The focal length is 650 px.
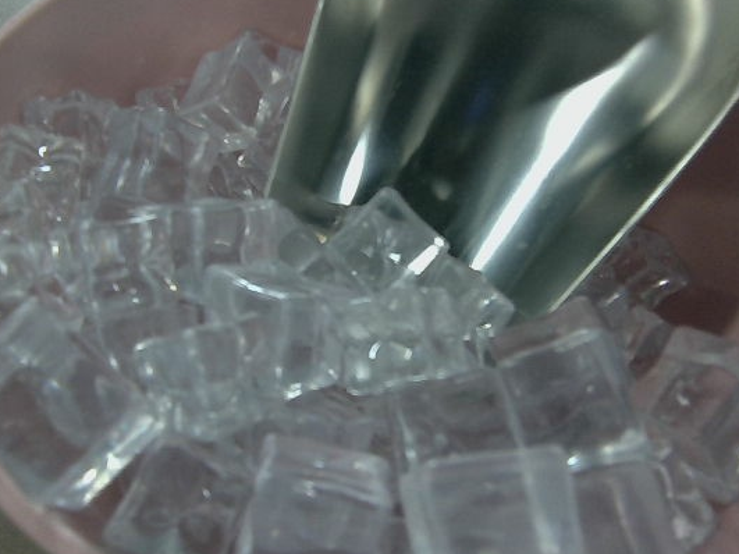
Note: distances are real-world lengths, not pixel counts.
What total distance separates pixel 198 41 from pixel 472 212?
0.124 m

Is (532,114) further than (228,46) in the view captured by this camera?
No

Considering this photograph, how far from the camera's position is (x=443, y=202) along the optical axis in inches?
5.45

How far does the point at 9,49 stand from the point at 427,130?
112 millimetres

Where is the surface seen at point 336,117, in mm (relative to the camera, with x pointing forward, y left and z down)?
(136, 7, -34)

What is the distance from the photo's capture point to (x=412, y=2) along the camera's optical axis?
4.69 inches

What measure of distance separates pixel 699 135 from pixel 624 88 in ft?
0.118

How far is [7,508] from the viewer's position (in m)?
0.085

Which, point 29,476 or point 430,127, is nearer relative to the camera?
point 29,476

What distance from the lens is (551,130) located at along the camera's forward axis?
126 millimetres

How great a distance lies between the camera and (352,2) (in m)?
0.124

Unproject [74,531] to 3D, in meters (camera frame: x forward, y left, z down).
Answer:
(0.086, 0.039, 0.034)

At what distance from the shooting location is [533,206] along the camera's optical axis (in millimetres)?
135

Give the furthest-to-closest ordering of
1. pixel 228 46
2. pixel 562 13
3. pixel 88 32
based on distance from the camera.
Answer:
pixel 228 46
pixel 88 32
pixel 562 13

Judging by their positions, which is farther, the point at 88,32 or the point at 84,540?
the point at 88,32

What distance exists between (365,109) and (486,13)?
30 mm

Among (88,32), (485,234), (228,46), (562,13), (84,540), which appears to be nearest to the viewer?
(84,540)

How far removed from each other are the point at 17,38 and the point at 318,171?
9.0cm

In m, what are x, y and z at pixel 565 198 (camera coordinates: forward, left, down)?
(0.134, -0.040, -0.016)

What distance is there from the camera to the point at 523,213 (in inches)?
5.35

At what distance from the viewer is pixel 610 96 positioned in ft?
0.402

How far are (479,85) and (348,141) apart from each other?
0.030m

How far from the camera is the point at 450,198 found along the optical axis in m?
0.137
